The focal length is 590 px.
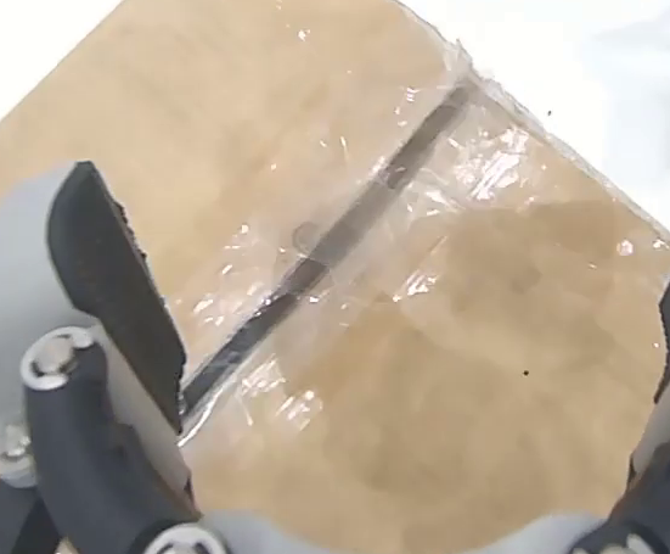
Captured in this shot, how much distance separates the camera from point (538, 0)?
342 millimetres

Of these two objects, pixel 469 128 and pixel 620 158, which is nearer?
pixel 469 128

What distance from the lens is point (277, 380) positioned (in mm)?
194

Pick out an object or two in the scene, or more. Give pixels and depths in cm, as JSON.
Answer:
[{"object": "brown cardboard box", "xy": [161, 121], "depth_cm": 20.3}]

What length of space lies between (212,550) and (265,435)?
0.129m

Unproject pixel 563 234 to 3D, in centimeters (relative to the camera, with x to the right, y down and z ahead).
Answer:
(7.0, -1.2, 17.2)

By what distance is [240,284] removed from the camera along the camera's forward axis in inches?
7.64

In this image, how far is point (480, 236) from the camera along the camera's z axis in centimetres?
18.0

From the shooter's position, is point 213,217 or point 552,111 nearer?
point 213,217

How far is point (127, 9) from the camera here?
210mm

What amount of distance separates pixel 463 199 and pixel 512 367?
2.10 inches

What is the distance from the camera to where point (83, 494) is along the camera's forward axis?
7.7cm

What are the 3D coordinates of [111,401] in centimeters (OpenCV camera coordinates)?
(-3.1, 1.7, 8.8)

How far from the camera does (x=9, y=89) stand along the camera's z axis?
0.412 meters

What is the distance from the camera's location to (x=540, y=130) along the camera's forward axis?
0.174m

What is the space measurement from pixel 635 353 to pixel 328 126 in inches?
4.65

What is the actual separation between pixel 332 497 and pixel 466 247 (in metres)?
0.085

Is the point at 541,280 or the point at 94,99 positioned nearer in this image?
the point at 541,280
